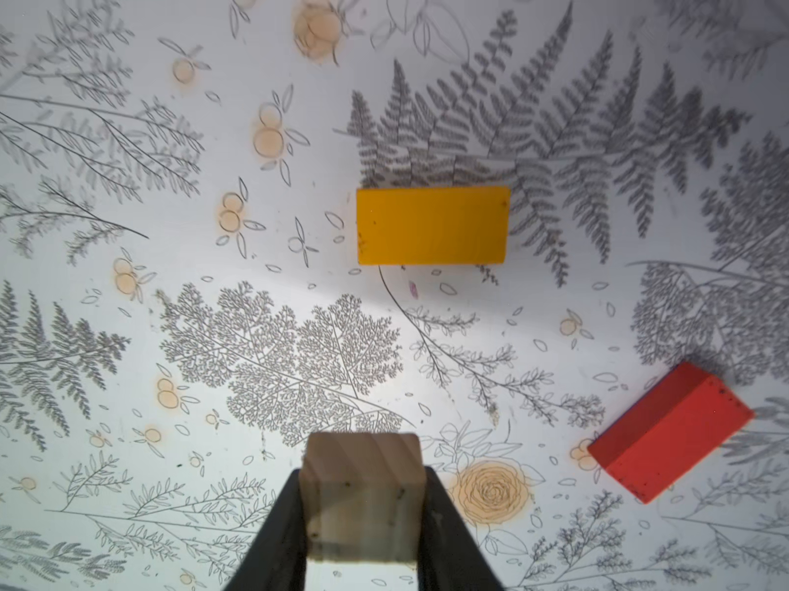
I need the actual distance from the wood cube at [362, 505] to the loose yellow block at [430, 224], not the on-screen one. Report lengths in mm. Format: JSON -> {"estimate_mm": 96}
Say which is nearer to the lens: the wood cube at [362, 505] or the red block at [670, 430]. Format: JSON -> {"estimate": "wood cube"}
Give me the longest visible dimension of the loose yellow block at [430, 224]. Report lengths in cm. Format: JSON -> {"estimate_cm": 6.0}
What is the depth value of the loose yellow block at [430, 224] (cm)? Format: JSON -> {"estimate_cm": 13.4}
